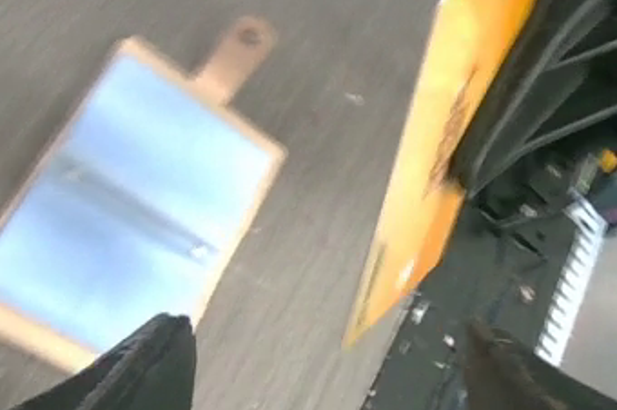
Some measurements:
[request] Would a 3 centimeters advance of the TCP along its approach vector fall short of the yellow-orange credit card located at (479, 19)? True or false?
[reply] True.
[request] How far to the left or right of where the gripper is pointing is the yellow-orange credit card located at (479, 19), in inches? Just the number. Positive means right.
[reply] 1.2
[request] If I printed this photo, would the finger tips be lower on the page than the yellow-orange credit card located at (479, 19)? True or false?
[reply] True.
